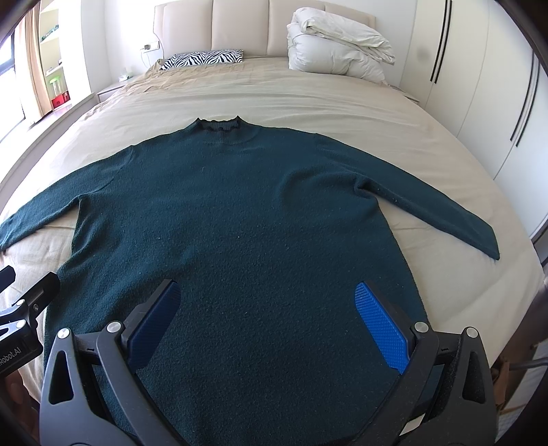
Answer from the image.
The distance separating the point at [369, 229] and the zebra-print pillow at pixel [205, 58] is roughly 1.567 m.
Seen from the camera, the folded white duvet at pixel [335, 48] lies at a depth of 0.848 m.
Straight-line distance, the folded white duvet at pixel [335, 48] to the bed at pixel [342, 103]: 0.625 m.
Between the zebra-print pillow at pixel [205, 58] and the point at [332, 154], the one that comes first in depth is the point at [332, 154].
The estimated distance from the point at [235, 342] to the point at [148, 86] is 1.130 m.
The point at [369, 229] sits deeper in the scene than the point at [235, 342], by 0.088 m.
